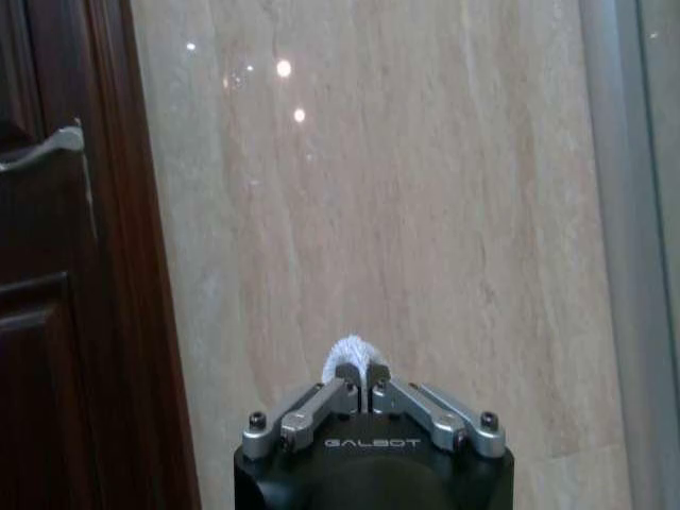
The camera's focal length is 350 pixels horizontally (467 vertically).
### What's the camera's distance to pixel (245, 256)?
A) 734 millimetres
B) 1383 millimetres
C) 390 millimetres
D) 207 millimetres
C

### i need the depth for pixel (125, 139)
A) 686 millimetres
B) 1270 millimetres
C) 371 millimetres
C

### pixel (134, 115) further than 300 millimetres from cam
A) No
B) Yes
B

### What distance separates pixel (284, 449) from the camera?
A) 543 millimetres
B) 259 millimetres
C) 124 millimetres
C

